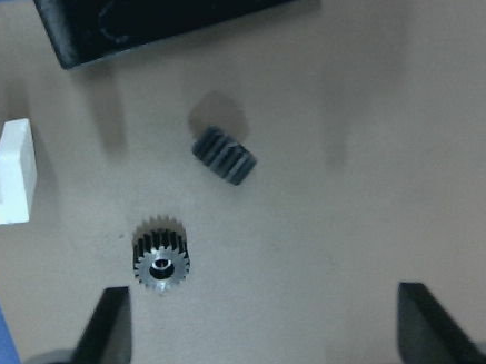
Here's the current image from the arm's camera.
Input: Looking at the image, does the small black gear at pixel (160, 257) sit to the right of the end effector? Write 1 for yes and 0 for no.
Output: 0
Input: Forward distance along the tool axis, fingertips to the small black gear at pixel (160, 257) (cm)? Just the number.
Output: 3.7
